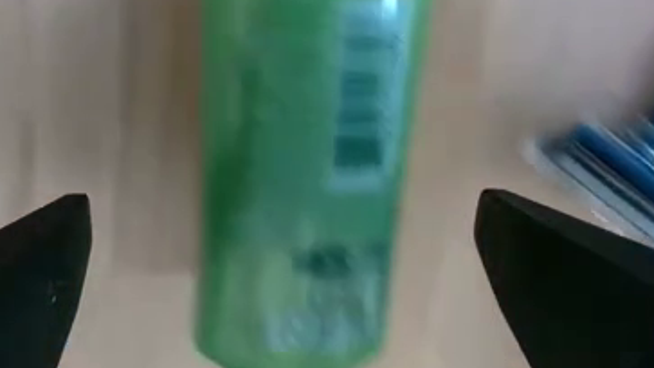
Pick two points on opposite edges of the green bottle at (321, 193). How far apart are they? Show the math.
Actual span ~ 3.3 cm
Opposite edges: (204, 189), (398, 196)
Span in pixels = sqrt((398 - 204)**2 + (196 - 189)**2) = 194 px
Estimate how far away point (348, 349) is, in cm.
10.3
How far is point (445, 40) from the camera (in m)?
0.11
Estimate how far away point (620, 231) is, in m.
0.12
